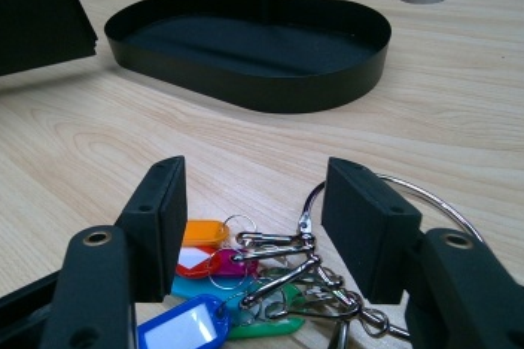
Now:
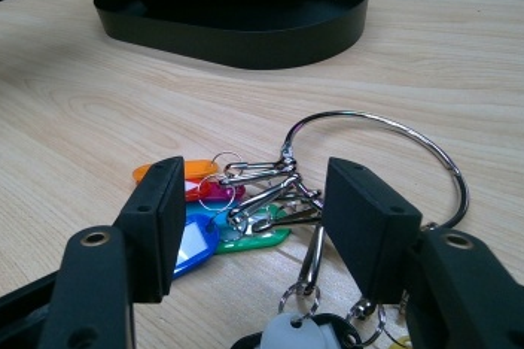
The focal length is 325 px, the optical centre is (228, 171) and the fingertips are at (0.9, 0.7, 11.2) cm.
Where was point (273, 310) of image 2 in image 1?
out of view
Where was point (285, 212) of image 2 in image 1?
[302, 299]
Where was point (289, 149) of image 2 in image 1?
[307, 222]
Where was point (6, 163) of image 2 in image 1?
[6, 207]
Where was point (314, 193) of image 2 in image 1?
[335, 282]
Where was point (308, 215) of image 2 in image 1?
[329, 306]
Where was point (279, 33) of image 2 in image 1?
[295, 79]
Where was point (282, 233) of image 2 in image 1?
[298, 321]
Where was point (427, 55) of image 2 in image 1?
[451, 107]
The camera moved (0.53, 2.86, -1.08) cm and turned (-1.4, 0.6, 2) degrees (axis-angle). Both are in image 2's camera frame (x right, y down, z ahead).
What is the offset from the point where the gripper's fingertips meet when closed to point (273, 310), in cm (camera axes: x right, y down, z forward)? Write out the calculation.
Match in image 1: out of view, so can't triangulate
Depth ≈ 12.4 cm
Right of the camera = (x − centre x) × depth ÷ focal length = (273 − 228) × 12.4 ÷ 325 = 1.7 cm
Down from the camera = (y − centre y) × depth ÷ focal length = (310 − 171) × 12.4 ÷ 325 = 5.3 cm
Offset = (right, down, depth) − fingertips = (1.7, 5.3, 12.4) − (0.9, 0.7, 11.2) = (0.8, 4.6, 1.2) cm
Between the fingers? no
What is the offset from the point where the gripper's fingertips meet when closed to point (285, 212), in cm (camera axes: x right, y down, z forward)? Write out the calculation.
Match in image 1: (302, 299)
Lens distortion: small
With the camera's turn undone = (302, 299) rotated by (1.4, -0.6, -2) degrees = (302, 287)
Shift in y = 287 − 212 = 75 px
Pixels from centre = 287 − 171 = 116 px
Depth = (focal length × move down − pixels from centre × move ahead) ÷ shift = (325 × 2.86 − 116 × (-1.08)) ÷ 75 = (929.5 − (-125.28)) ÷ 75 = 1054.78 ÷ 75 = 14.1 cm
Right of the camera = (x − centre x) × depth ÷ focal length = (285 − 228) × 14.1 ÷ 325 = 2.5 cm
Down from the camera = (y − centre y) × depth ÷ focal length = (212 − 171) × 14.1 ÷ 325 = 1.8 cm
Offset = (right, down, depth) − fingertips = (2.5, 1.8, 14.1) − (0.9, 0.7, 11.2) = (1.6, 1.1, 2.9) cm
Between the fingers? no
